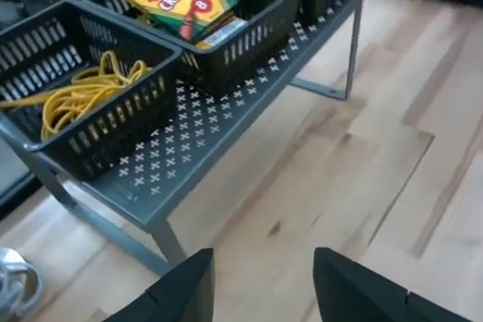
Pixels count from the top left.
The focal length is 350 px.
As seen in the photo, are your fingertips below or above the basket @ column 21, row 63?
below
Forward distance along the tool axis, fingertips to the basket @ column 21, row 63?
8in
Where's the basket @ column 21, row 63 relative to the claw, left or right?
left
